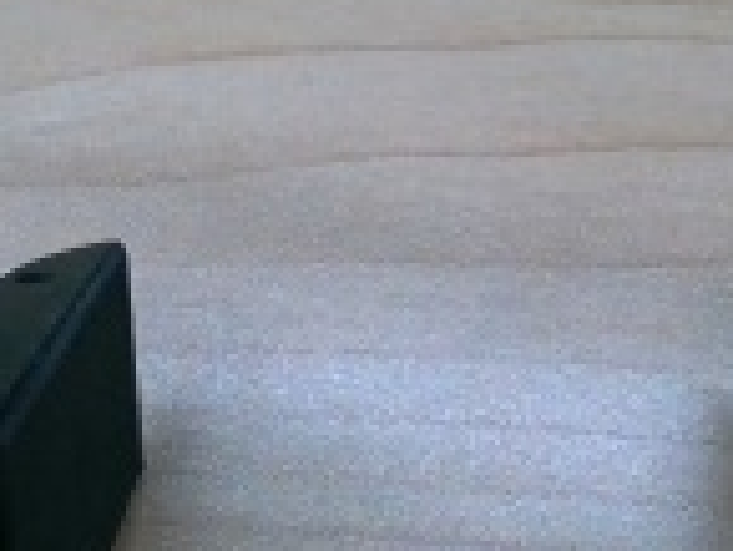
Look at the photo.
### If I'm looking through this camera, how far away is pixel 700,386?
about 4.4 in

### distance from camera to pixel 422,230?
about 4.7 in

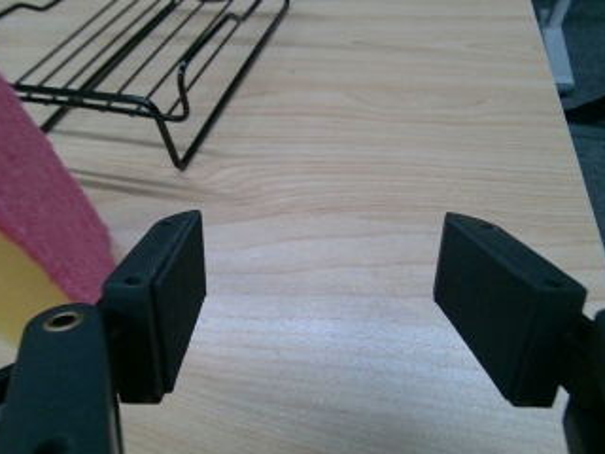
### If I'm looking through this camera, how far away is pixel 356,106?
about 9.5 in

### distance from camera to pixel 258,265?
about 7.0 in

